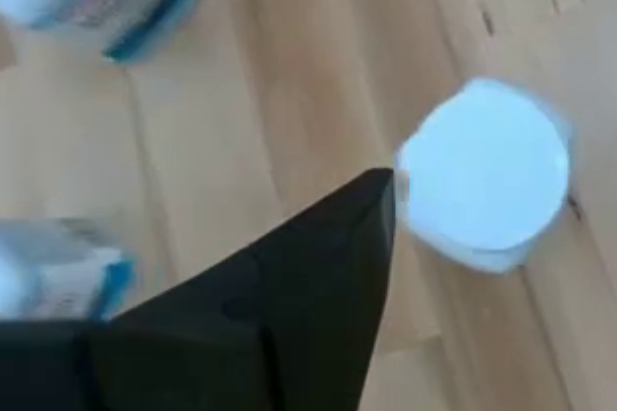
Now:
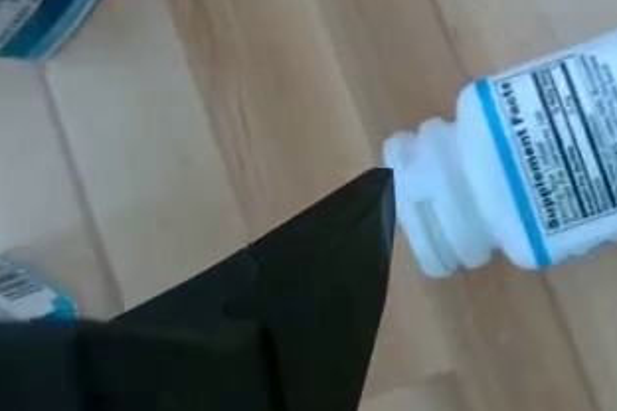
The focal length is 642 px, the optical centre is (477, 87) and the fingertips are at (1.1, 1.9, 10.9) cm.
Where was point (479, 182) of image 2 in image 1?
[470, 176]
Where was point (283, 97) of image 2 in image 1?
[320, 108]
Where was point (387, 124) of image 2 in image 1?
[401, 131]
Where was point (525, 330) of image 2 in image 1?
[502, 306]
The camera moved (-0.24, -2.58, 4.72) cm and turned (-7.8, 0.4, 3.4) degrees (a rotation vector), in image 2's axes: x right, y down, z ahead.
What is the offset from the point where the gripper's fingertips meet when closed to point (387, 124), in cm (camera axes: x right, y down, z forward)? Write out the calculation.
Match in image 1: (401, 131)
Lens distortion: small
With the camera's turn undone = (401, 131) rotated by (7.8, -0.4, -3.4) degrees = (397, 48)
Parallax in y = 48 − 124 = -76 px
Pixels from centre = 48 − 87 = -39 px
Depth = (focal length × move down − pixels from centre × move ahead) ÷ parallax = (642 × (-2.58) − (-39) × 4.72) ÷ (-76) = (-1656.36 − (-184.08)) ÷ (-76) = -1472.28 ÷ (-76) = 19.4 cm
Right of the camera = (x − centre x) × depth ÷ focal length = (387 − 477) × 19.4 ÷ 642 = -2.7 cm
Down from the camera = (y − centre y) × depth ÷ focal length = (124 − 87) × 19.4 ÷ 642 = 1.1 cm
From the fingertips = (right, down, depth) − fingertips = (-2.7, 1.1, 19.4) − (1.1, 1.9, 10.9) = (-3.8, -0.8, 8.5) cm
If I closed now, would that point be between the fingertips? no
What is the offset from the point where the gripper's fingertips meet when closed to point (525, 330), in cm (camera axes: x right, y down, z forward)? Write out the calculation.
Match in image 1: (502, 306)
Lens distortion: small
With the camera's turn undone = (502, 306) rotated by (7.8, -0.4, -3.4) degrees = (507, 211)
Parallax in y = 211 − 330 = -119 px
Pixels from centre = 211 − 87 = 124 px
Depth = (focal length × move down − pixels from centre × move ahead) ÷ parallax = (642 × (-2.58) − 124 × 4.72) ÷ (-119) = (-1656.36 − 585.28) ÷ (-119) = -2241.64 ÷ (-119) = 18.8 cm
Right of the camera = (x − centre x) × depth ÷ focal length = (525 − 477) × 18.8 ÷ 642 = 1.4 cm
Down from the camera = (y − centre y) × depth ÷ focal length = (330 − 87) × 18.8 ÷ 642 = 7.1 cm
From the fingertips = (right, down, depth) − fingertips = (1.4, 7.1, 18.8) − (1.1, 1.9, 10.9) = (0.3, 5.2, 7.9) cm
If I closed now, would that point be between the fingertips? no
